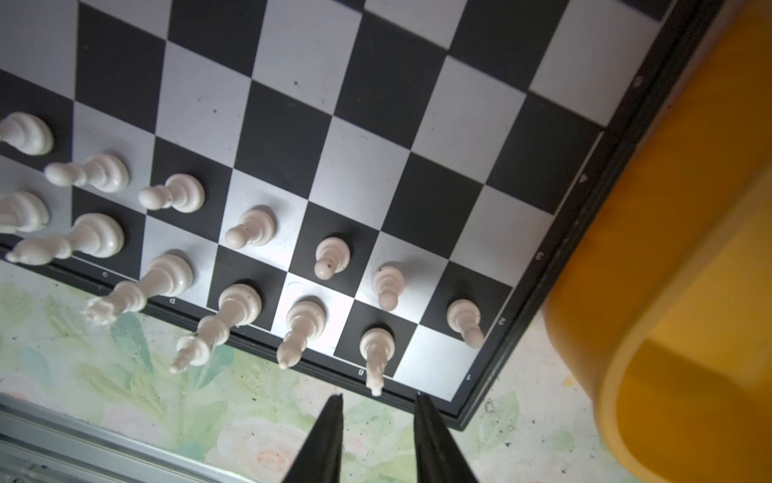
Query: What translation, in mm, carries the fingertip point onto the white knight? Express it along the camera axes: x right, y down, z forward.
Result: (0, -9, 35)
